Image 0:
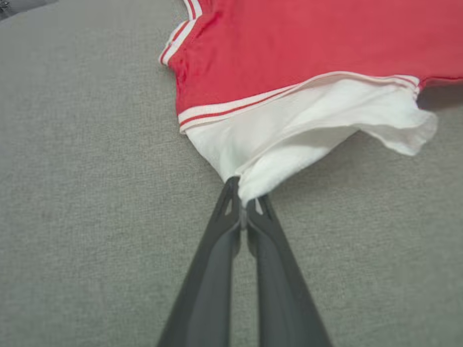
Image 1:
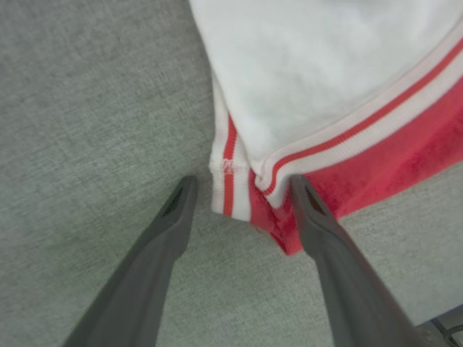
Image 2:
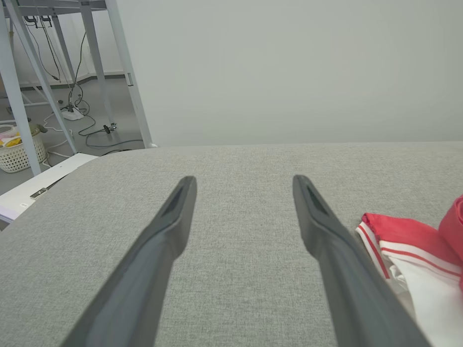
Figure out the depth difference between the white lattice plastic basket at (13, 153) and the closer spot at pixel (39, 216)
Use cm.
81.3 cm
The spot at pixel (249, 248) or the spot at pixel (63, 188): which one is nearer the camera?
the spot at pixel (249, 248)
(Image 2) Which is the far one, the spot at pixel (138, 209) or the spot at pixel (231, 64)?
the spot at pixel (231, 64)
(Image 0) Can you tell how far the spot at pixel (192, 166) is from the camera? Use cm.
17.7 cm
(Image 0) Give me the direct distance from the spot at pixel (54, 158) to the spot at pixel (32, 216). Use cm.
4.6 cm
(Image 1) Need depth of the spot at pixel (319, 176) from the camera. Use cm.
9.7 cm
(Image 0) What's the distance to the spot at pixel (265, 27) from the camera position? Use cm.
23.6 cm
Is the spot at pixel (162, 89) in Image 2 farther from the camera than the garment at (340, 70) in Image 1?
yes
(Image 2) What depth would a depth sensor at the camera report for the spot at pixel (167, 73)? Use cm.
63.0 cm
